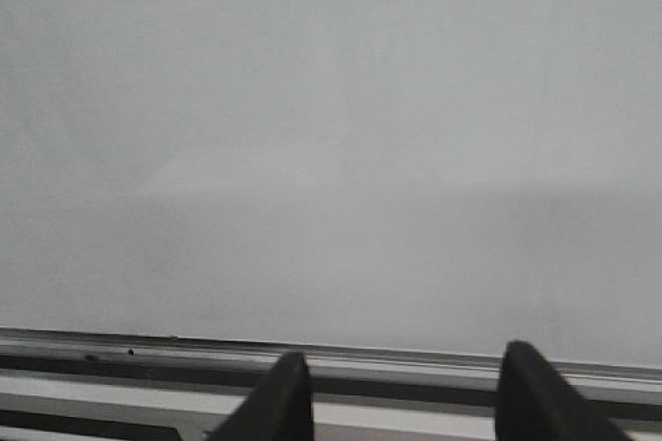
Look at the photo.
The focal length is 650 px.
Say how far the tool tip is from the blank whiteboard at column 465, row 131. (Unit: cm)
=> 14.4 cm
